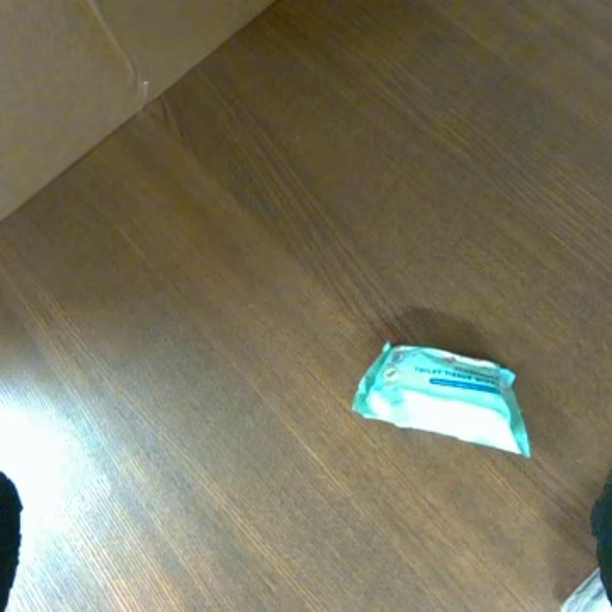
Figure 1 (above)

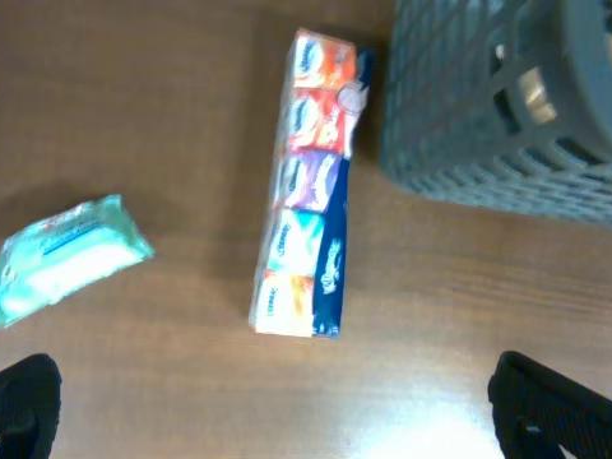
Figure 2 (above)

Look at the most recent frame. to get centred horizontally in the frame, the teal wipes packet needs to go right.
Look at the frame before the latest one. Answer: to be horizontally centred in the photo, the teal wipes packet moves left.
